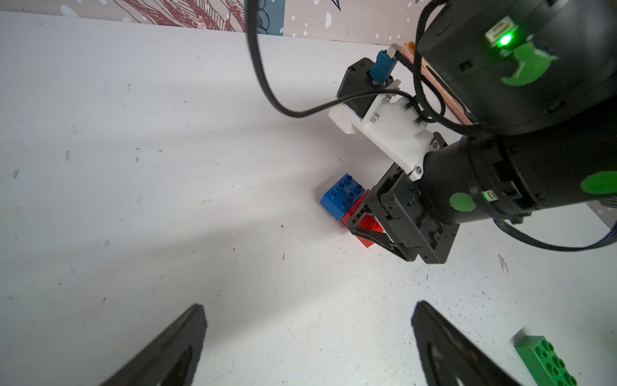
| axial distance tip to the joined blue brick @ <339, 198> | 17.2 cm |
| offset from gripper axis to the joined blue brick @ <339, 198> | 4.0 cm right / 4.4 cm down |
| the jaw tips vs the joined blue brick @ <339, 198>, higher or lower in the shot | lower |
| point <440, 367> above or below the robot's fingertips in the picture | below |
